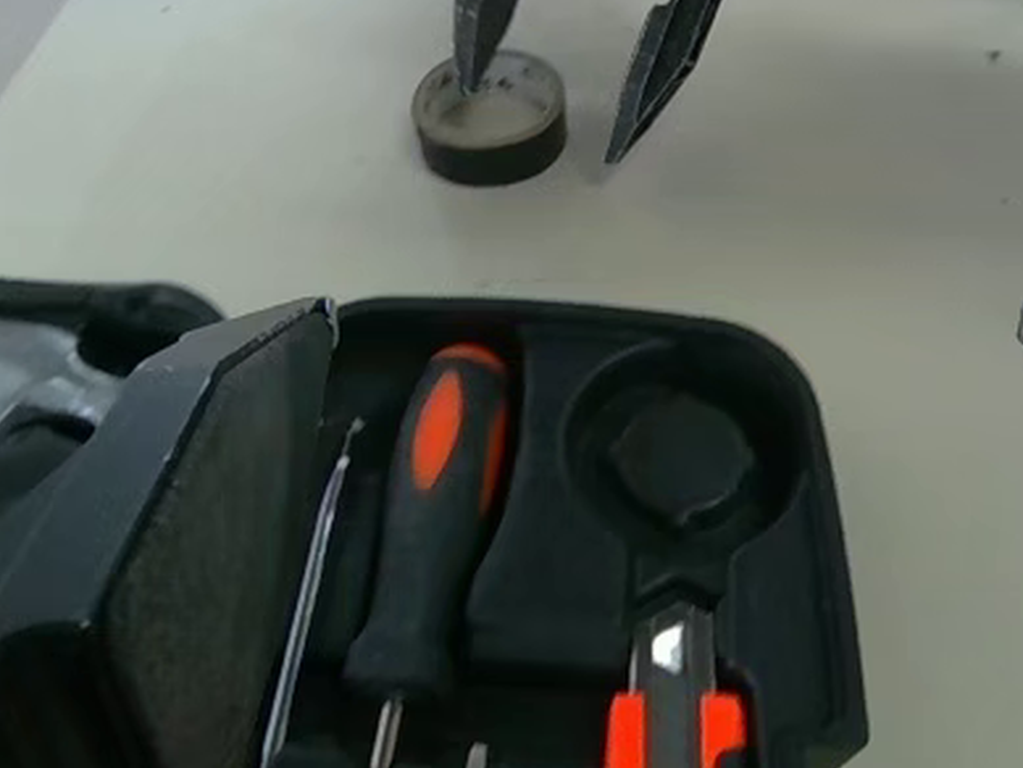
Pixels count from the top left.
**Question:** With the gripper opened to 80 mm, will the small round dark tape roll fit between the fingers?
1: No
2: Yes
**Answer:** 2

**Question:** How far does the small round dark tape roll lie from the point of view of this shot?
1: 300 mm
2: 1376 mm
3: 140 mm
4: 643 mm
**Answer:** 1

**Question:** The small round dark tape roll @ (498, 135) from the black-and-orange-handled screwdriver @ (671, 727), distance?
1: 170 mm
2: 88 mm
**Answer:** 1

